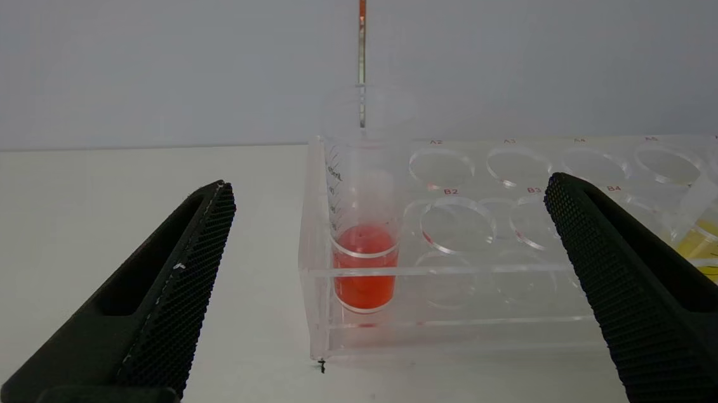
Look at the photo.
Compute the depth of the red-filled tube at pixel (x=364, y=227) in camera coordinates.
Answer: 16.9 cm.
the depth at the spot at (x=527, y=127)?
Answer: 32.3 cm.
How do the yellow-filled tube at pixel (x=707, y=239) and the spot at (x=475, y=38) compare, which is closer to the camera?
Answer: The yellow-filled tube at pixel (x=707, y=239).
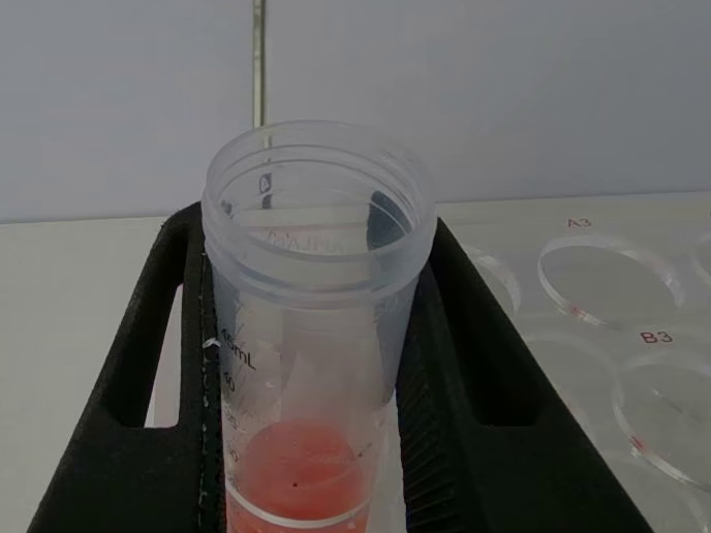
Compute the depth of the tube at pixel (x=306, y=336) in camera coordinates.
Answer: 10.0 cm.
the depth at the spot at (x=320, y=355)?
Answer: 10.3 cm.
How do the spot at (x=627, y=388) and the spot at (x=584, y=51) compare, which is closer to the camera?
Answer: The spot at (x=627, y=388).
